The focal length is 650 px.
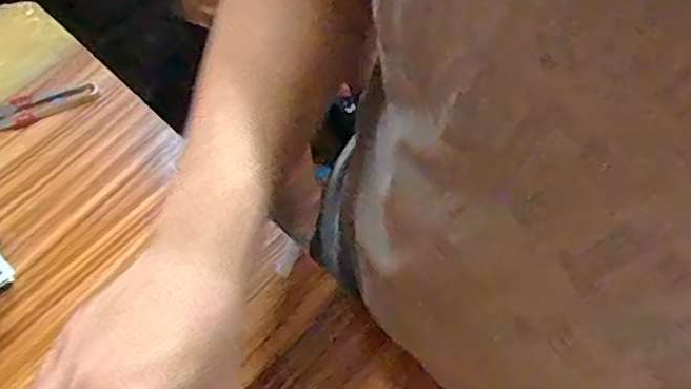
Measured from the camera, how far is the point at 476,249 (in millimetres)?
291

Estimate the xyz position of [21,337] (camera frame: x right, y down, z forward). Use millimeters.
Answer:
(-236, 104, 464)

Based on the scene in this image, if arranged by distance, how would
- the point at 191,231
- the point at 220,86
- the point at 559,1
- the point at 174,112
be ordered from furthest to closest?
1. the point at 174,112
2. the point at 220,86
3. the point at 191,231
4. the point at 559,1

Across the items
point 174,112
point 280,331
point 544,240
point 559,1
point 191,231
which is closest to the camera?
point 559,1

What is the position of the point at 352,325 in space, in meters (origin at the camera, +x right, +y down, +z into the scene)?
(0.005, 0.096, 0.475)

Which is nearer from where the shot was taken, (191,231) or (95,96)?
(191,231)

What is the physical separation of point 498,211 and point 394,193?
0.065 metres

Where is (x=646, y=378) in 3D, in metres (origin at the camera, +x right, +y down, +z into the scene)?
(0.112, 0.069, 0.246)

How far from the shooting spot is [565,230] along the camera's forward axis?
248 millimetres

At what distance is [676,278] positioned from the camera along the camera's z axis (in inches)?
8.26

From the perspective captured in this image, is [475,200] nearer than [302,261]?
Yes

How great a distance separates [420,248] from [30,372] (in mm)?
309

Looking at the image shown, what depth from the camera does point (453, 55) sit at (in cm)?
25.3

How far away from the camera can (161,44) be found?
33.72 inches

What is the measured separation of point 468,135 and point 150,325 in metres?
0.178

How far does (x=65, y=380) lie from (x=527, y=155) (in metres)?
0.239

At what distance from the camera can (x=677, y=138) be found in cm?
19.1

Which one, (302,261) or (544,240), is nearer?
(544,240)

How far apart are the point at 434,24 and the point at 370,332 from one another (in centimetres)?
27.6

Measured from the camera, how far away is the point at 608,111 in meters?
0.208

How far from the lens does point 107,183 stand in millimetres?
522

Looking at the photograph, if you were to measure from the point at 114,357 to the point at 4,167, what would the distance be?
29.4cm

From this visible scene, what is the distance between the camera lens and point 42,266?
0.486 metres
